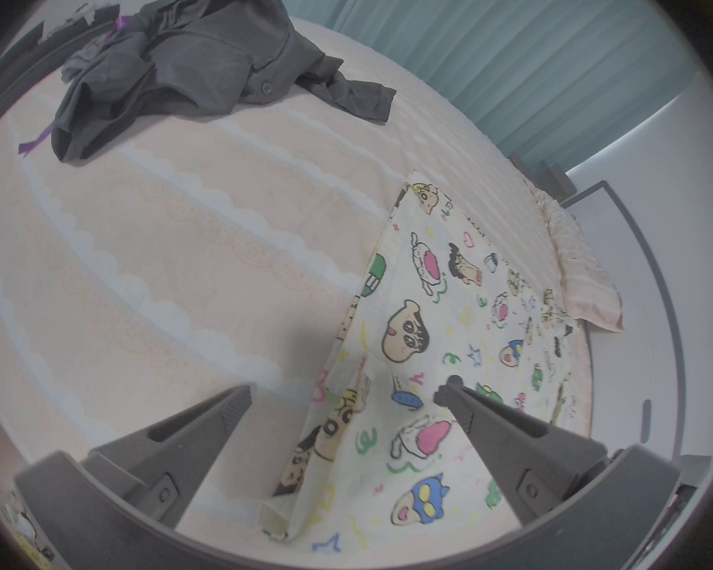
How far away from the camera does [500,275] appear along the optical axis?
268mm

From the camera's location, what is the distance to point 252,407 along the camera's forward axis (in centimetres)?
9.0

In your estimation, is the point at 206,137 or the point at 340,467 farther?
the point at 206,137

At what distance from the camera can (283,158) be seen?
0.157m

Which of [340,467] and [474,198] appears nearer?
[340,467]

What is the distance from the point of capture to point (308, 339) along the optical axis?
0.385 ft

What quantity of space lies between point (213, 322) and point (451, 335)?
18.1 centimetres

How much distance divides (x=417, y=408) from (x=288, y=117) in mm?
291

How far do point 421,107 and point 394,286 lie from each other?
1.806 ft

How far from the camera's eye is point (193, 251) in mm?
101

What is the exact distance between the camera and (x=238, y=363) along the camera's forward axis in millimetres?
95

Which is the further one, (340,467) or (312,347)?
(312,347)

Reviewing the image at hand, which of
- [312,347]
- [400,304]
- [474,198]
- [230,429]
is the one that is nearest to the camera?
[230,429]

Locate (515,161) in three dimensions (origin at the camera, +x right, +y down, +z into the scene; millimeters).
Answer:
(1142, -882, 1130)

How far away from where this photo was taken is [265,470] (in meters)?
0.080

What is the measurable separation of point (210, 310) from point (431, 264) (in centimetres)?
18.0

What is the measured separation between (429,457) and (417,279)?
13.9cm

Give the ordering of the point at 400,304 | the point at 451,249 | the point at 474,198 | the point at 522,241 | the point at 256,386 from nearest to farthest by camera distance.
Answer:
the point at 256,386, the point at 400,304, the point at 451,249, the point at 474,198, the point at 522,241

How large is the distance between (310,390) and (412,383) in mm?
67

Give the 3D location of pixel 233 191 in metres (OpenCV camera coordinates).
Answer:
(-0.086, -0.067, 0.125)

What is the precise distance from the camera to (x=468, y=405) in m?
0.071

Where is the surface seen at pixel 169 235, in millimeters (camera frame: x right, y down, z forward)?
(-113, -31, 96)

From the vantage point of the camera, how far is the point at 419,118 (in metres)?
0.360
